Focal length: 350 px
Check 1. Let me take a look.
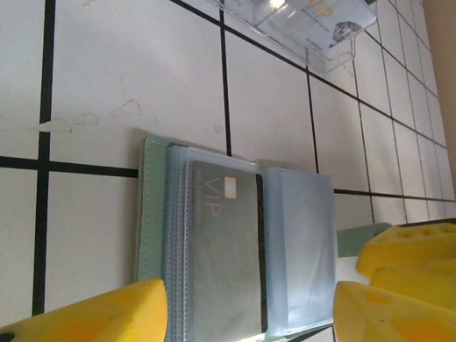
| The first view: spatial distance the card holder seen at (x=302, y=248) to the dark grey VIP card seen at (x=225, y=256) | 2.8 inches |
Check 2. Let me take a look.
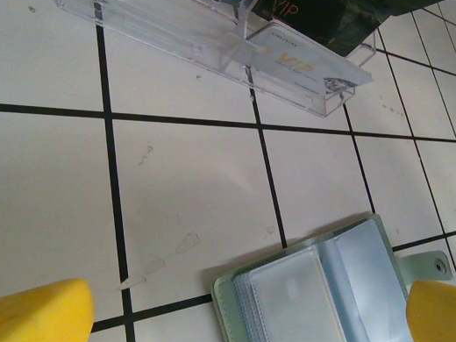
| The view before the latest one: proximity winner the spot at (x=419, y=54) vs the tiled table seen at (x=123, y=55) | the tiled table seen at (x=123, y=55) |
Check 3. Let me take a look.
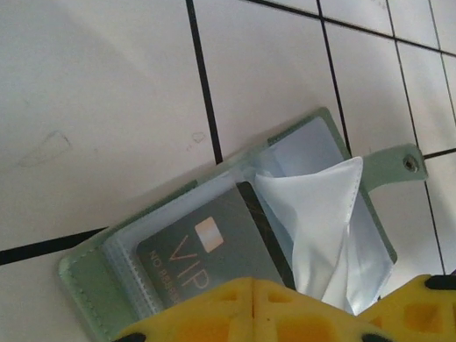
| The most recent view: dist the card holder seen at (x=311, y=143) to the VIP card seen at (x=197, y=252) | 3.7 inches |
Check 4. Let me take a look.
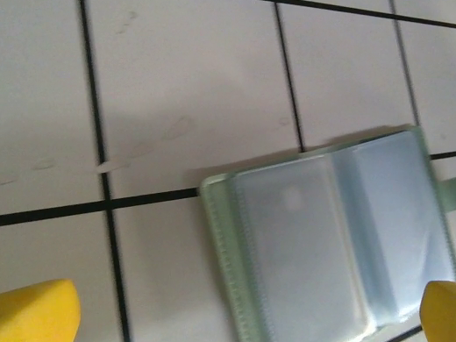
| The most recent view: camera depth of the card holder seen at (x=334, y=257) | 6.6 inches |
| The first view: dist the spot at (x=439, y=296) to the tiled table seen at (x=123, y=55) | 6.7 inches |
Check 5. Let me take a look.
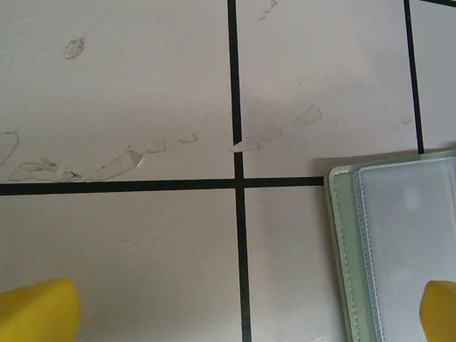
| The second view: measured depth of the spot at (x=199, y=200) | 7.7 inches |
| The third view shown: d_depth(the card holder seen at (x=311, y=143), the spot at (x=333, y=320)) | 4.6 inches |
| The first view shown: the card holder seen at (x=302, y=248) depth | 8.7 inches |
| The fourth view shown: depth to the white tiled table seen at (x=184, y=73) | 6.4 inches |
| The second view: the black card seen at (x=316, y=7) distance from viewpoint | 8.7 inches |
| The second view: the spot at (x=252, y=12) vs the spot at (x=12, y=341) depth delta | 6.4 inches |
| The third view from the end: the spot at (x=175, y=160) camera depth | 5.4 inches |
